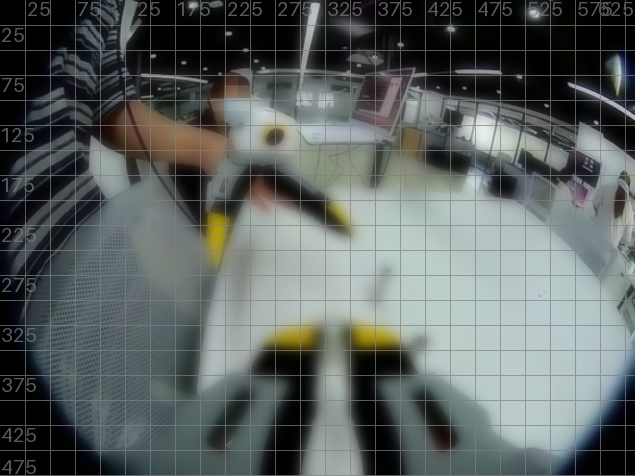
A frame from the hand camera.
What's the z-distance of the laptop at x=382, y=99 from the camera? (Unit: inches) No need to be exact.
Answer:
roughly 23 in
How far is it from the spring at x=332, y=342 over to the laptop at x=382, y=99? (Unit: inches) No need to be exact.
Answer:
roughly 28 in
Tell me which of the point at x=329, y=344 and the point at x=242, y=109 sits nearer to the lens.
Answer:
the point at x=329, y=344
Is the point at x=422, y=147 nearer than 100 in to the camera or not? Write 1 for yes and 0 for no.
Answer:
0
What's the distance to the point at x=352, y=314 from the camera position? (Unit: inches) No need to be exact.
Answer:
roughly 10 in
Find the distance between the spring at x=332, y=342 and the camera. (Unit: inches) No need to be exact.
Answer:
roughly 4 in
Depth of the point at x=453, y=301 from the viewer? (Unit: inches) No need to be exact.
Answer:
roughly 10 in
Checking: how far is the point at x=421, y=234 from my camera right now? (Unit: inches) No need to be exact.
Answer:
roughly 16 in
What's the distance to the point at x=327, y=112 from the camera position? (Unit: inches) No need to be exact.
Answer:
roughly 172 in
